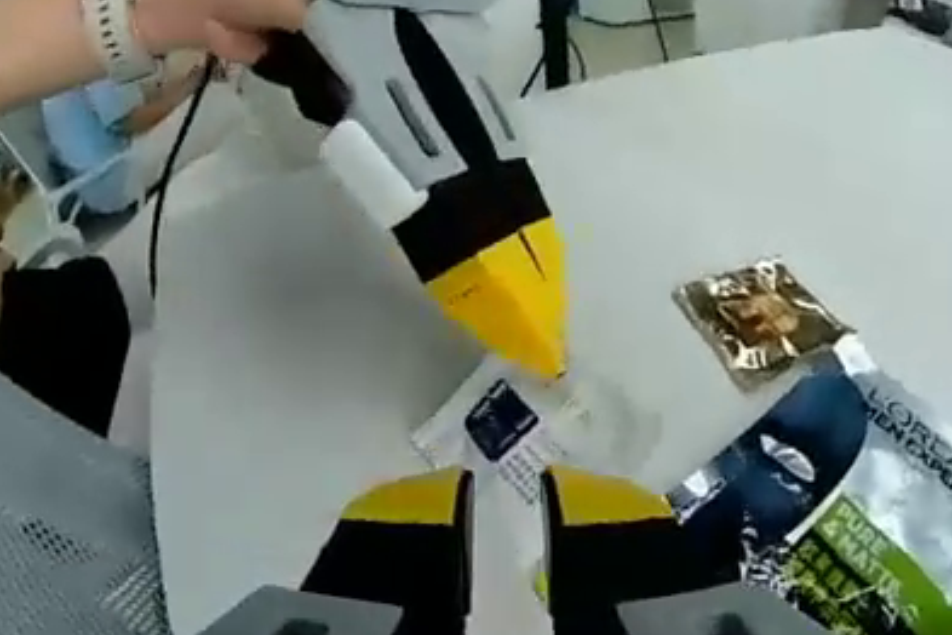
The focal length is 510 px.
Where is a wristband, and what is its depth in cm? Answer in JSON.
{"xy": [115, 15], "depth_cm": 14.3}
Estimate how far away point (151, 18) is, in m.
0.151
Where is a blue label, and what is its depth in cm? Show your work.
Pixel: (497, 422)
Opposite edges: (477, 399), (520, 442)
Apparent size = √((520 − 477)² + (442 − 399)²) = 61 px
Physical size ≈ 2.1 cm
Depth = focal length × physical size / apparent size = 510 × 2.1 / 61 = 17.6 cm
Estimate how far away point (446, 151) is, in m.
0.143
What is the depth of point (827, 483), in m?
0.134
